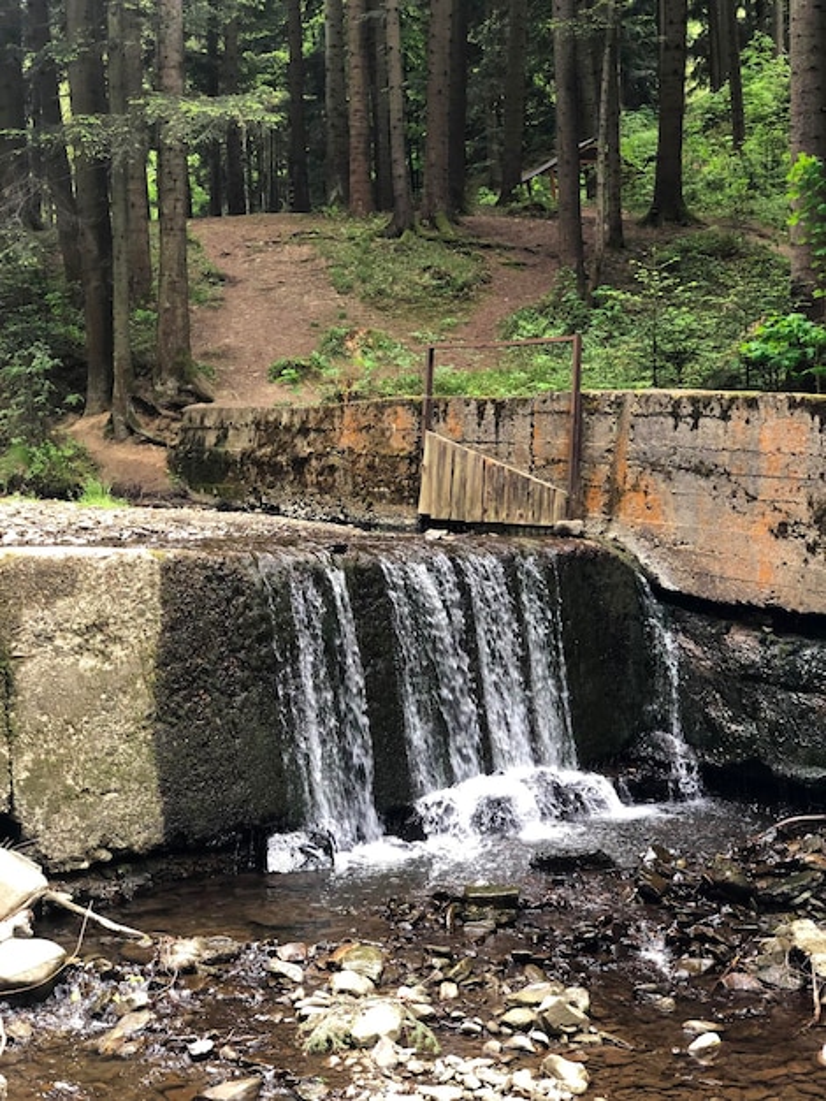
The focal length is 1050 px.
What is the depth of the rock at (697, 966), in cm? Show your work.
Opposite edges: (675, 965), (714, 965)
Real size ≈ 20.5 cm
Size in pixels = 714 − 675 = 39 px
Distance from the camera = focal length × real size / size in pixels = 1050 × 20.5 / 39 = 551.9 cm
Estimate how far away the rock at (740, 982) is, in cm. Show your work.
Opposite edges: (721, 982), (762, 985)
Real size ≈ 20.8 cm
Size in pixels = √((762 − 721)² + (985 − 982)²) = 41 px
Distance from the camera = focal length × real size / size in pixels = 1050 × 20.8 / 41 = 532.7 cm
